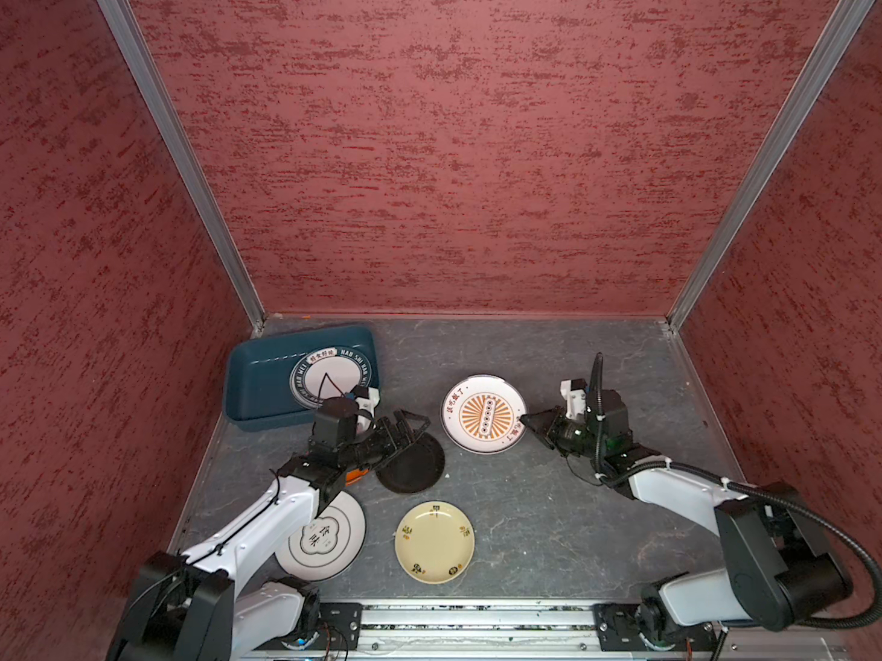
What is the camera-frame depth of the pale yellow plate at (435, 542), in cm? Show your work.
True span ≈ 15.4 cm
Edges: (435, 500), (435, 585)
Span in pixels = 585 - 500 = 85 px
Focal length ≈ 440 px
Distance = focal length * true span / span in pixels = 440 * 15.4 / 85 = 79.7 cm
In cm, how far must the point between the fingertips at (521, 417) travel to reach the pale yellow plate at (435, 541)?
29.5
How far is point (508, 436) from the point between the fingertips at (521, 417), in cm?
5.0
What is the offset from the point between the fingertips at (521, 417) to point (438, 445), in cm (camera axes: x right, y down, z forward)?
-17.1, 7.3, 7.5
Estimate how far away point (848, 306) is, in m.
0.747
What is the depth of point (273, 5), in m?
0.727
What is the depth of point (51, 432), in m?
0.620
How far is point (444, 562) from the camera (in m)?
0.813
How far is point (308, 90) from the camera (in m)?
0.826
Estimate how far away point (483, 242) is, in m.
1.085
